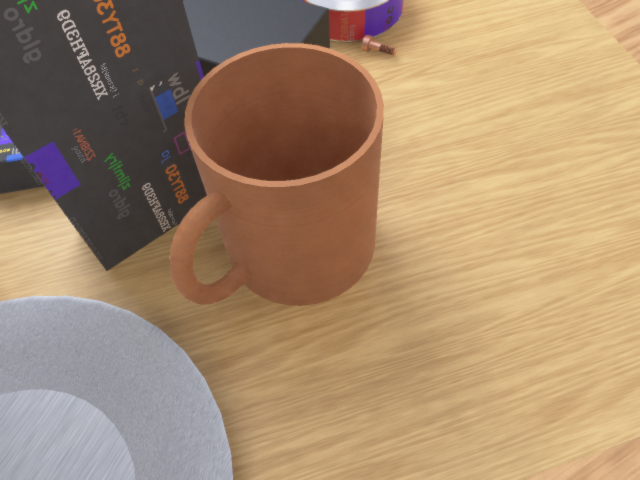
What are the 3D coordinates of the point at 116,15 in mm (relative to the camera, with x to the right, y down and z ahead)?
(-83, -92, 234)

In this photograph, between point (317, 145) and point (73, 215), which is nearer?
point (73, 215)

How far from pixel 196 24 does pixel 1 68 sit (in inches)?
6.20

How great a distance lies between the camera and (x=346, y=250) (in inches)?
11.13

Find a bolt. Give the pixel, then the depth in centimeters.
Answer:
(376,46), 41.7 centimeters

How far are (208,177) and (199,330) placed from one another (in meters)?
0.102

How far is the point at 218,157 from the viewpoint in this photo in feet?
0.967

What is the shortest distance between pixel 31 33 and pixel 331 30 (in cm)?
24.8

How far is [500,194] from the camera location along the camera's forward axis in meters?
0.349

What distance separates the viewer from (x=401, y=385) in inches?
11.33

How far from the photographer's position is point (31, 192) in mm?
367

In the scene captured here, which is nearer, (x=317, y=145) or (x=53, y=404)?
(x=53, y=404)

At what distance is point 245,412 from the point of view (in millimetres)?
284

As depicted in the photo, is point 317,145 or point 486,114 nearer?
point 317,145

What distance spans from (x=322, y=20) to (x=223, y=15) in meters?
0.062

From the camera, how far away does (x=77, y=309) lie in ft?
0.986

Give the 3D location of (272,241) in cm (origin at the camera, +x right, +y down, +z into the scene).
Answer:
(-2.2, 0.1, 26.1)

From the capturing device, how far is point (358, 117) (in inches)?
11.22
